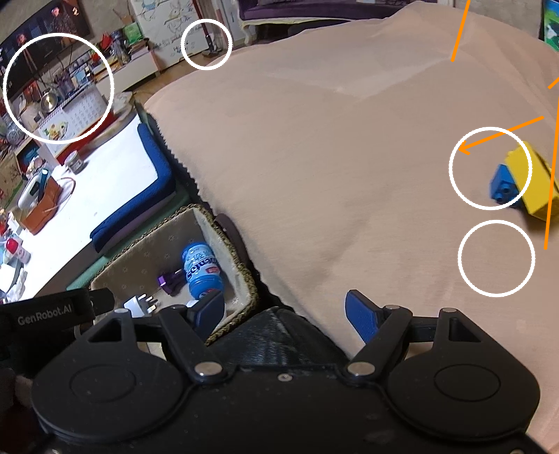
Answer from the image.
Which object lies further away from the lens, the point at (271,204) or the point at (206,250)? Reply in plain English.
Of the point at (271,204) and the point at (206,250), the one farther from the camera is the point at (206,250).
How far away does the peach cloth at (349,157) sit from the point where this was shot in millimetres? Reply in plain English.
The peach cloth at (349,157) is at a depth of 251mm.
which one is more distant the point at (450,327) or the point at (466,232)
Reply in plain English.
Ranking the point at (450,327) and the point at (466,232) by depth, the farther comes out as the point at (466,232).
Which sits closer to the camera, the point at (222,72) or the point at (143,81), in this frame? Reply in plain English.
From the camera's viewpoint, the closer of the point at (222,72) and the point at (143,81) is the point at (222,72).
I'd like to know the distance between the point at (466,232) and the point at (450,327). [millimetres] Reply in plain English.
The real-world distance between the point at (466,232) and the point at (450,327) is approximately 140mm.
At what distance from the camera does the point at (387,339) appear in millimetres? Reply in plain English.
The point at (387,339) sits 68mm from the camera.
